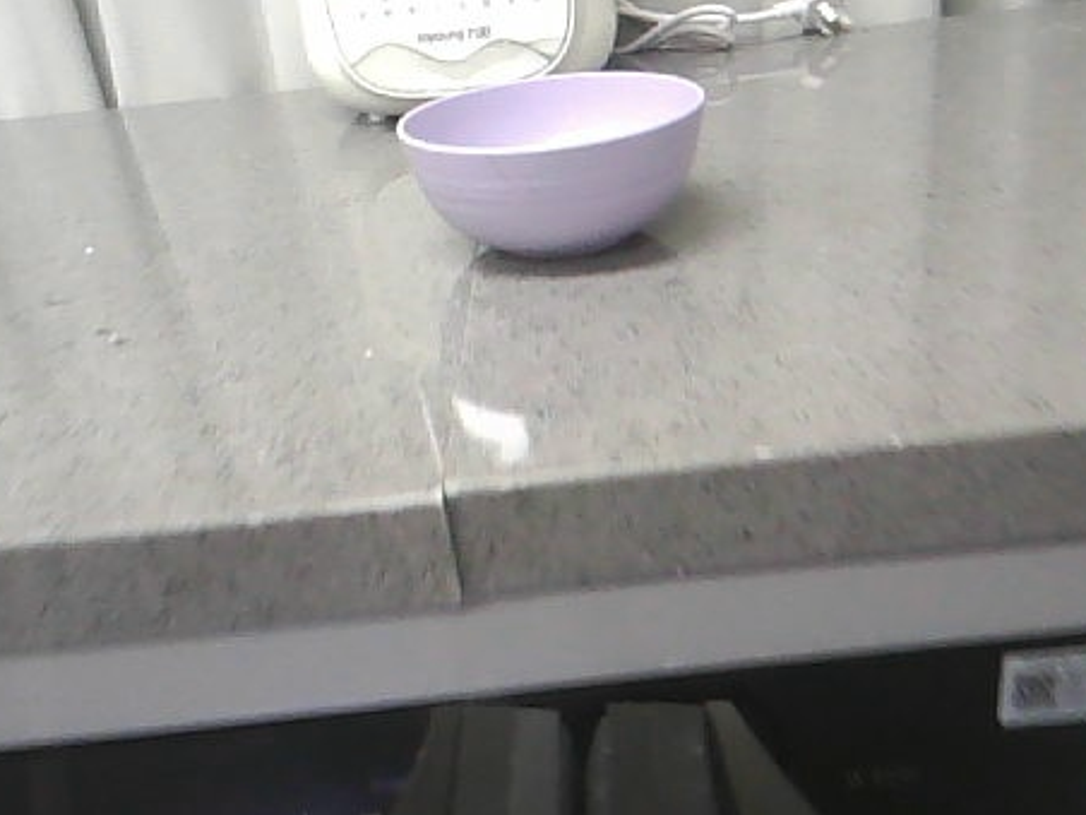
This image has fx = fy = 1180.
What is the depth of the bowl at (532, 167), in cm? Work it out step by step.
Real span ≈ 11.7 cm
Edges: (416, 179), (694, 151)
Apparent span = √((694 - 416)² + (179 - 151)²) = 279 px
Distance = focal length · real span / apparent span = 1180 · 11.7 / 279 = 49.5 cm
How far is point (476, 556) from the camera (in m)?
0.364
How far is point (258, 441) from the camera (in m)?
0.394
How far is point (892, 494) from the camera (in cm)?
35.9
